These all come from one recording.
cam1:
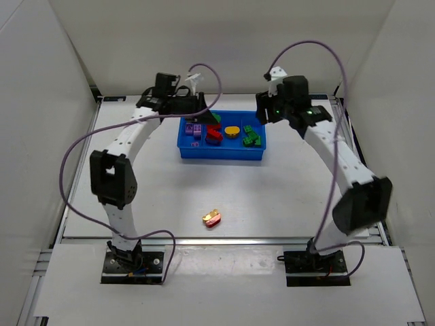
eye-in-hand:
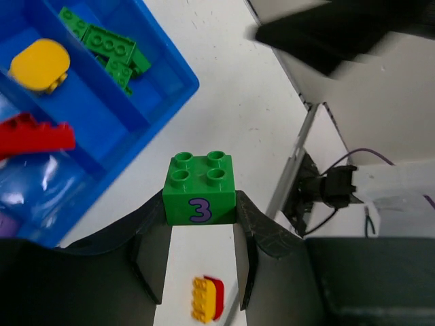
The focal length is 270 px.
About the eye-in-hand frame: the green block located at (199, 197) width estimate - 0.032m
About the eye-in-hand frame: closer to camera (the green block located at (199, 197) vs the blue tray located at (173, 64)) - The green block
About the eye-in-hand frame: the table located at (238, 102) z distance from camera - 0.552m
